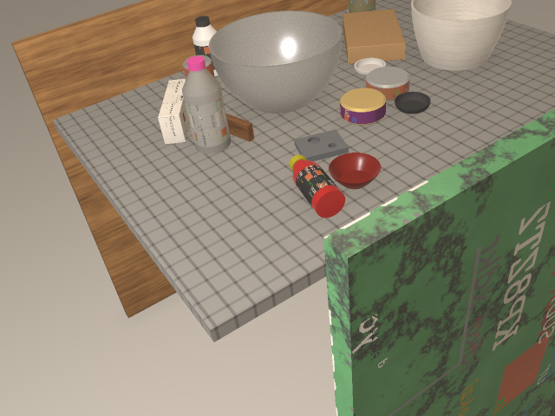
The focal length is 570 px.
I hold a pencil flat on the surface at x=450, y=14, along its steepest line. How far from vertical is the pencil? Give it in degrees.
14
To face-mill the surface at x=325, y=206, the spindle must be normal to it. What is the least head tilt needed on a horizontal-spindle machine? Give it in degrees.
0
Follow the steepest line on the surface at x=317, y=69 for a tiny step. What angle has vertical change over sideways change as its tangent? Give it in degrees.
82
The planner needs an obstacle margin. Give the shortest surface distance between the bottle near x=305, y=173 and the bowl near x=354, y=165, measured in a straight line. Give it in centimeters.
0.7
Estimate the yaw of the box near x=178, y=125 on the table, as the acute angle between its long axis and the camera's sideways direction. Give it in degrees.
90
